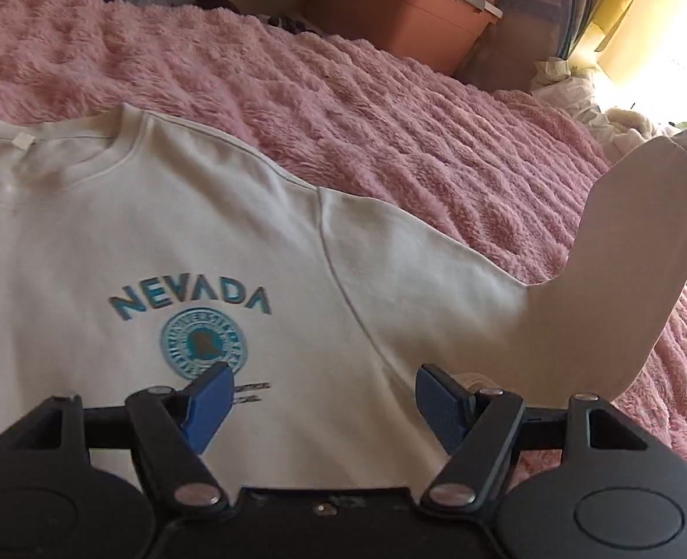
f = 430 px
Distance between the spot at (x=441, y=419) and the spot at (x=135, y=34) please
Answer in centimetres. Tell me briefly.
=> Approximately 58.4 cm.
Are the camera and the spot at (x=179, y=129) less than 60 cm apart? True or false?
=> True
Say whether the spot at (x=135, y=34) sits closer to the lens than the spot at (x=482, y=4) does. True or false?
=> True
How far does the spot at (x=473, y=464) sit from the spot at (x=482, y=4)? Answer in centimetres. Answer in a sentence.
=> It's about 141.1 cm.
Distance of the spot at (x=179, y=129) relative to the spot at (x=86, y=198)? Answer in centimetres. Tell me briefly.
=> Around 11.0 cm, point to point.
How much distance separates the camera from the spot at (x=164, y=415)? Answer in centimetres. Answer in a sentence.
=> The camera is 8.3 cm from the spot at (x=164, y=415).
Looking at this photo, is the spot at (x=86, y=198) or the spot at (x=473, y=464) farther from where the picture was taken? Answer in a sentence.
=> The spot at (x=86, y=198) is the more distant one.
